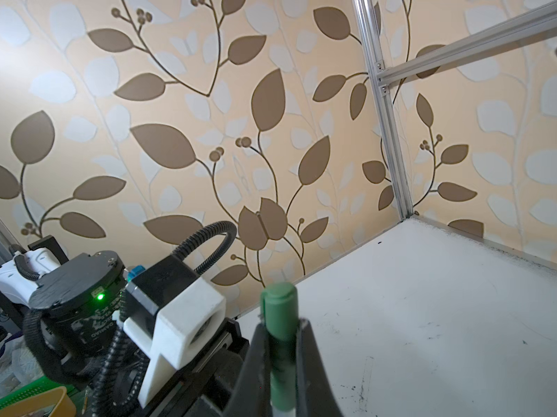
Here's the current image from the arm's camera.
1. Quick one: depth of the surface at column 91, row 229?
about 59.3 centimetres
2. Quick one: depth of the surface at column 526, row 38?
about 36.8 centimetres
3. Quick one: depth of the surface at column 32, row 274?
about 30.7 centimetres
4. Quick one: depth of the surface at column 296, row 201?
about 71.9 centimetres
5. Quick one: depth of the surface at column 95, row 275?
about 18.2 centimetres
